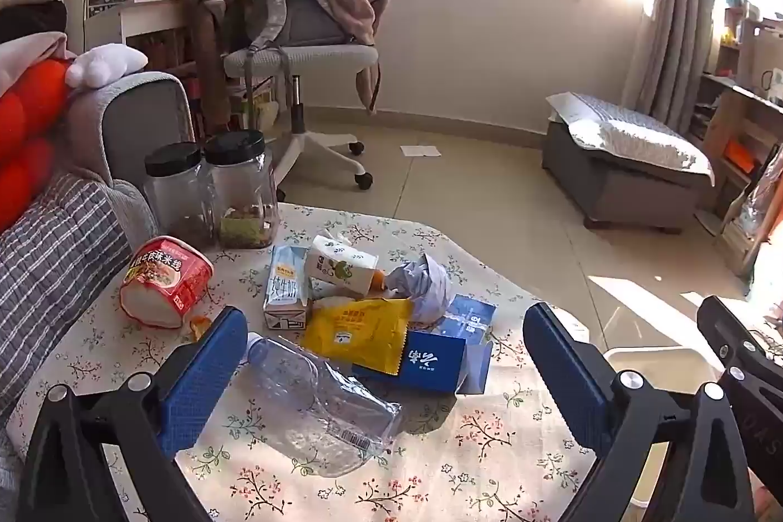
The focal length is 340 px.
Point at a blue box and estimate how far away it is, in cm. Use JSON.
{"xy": [431, 361], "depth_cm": 29.6}
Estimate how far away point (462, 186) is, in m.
1.293
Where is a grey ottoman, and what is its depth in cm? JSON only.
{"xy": [625, 164], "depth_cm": 93.1}
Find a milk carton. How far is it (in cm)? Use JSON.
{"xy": [285, 289], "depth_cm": 39.9}
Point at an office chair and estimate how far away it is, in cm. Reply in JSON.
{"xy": [304, 70], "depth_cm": 90.1}
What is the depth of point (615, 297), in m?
0.780
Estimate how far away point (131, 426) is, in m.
0.048
